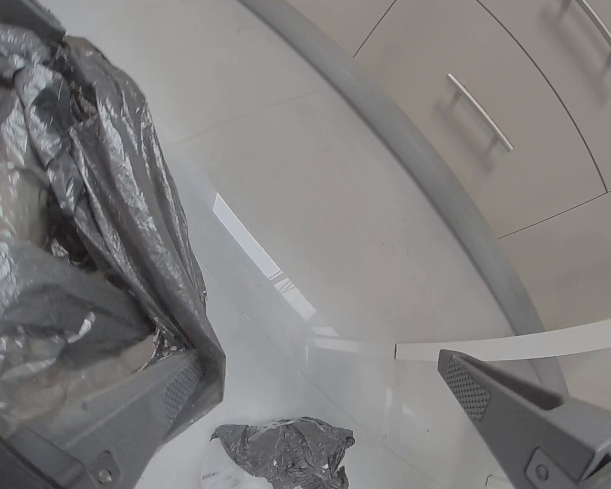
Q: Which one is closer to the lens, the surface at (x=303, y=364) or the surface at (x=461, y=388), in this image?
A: The surface at (x=461, y=388)
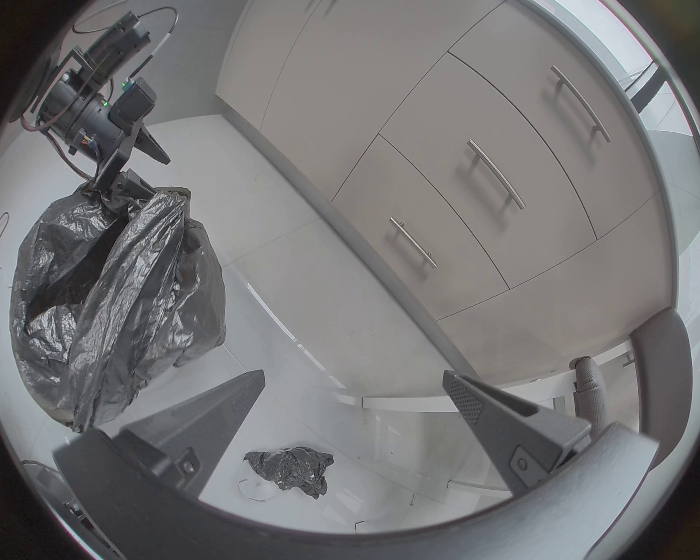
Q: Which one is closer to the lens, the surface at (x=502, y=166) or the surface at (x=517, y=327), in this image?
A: The surface at (x=502, y=166)
